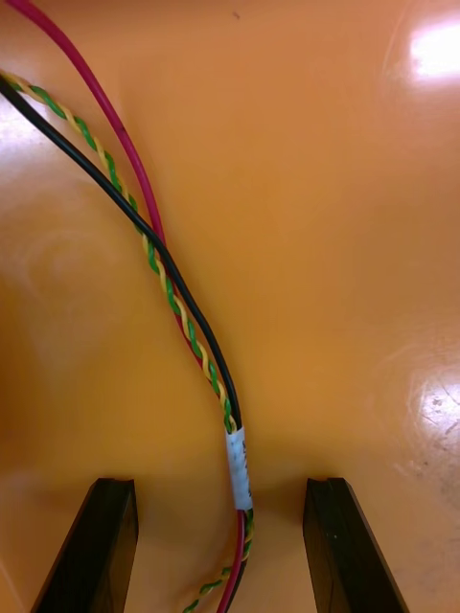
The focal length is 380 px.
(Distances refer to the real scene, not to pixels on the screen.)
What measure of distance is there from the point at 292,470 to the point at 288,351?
34 mm

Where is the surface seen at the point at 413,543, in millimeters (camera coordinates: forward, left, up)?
(106, -55, -68)

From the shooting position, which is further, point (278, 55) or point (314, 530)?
point (314, 530)

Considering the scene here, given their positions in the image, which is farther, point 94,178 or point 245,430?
point 245,430

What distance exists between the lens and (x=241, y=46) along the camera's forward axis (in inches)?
2.72

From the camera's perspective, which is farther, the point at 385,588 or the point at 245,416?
the point at 245,416

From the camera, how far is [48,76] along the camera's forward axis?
7.1 cm

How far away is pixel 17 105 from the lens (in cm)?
7.0

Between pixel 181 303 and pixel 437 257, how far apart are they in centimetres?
5.6

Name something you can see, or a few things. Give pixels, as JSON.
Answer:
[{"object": "cables", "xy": [181, 310]}]

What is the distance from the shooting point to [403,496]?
0.101 m

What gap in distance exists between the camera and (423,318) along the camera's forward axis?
8.5cm

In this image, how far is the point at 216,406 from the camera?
0.305 feet

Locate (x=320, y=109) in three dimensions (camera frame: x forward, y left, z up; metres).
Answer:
(0.072, -0.019, 0.038)

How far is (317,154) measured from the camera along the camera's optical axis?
0.075 meters

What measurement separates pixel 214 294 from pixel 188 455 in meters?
0.044

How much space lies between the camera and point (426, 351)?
88 millimetres

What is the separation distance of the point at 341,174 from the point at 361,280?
2.3cm
